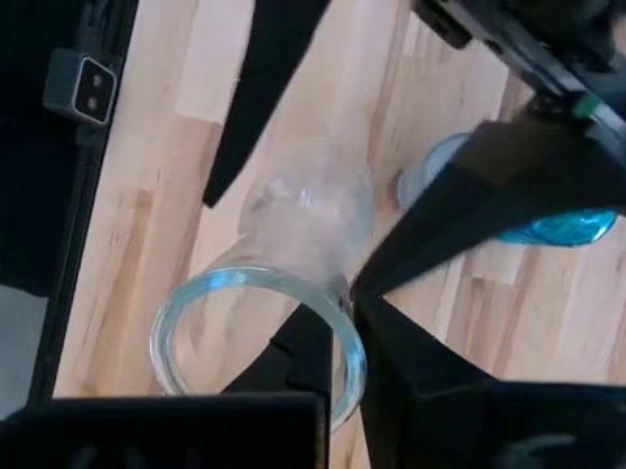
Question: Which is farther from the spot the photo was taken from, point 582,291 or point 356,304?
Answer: point 582,291

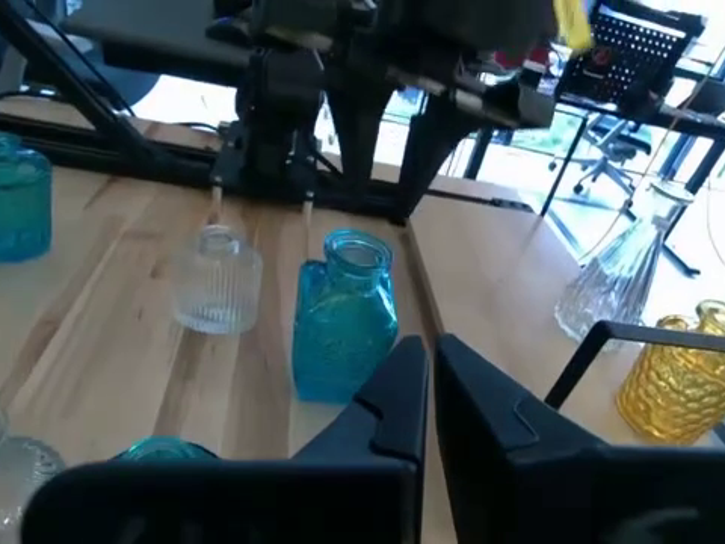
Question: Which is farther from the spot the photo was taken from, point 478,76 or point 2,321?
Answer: point 2,321

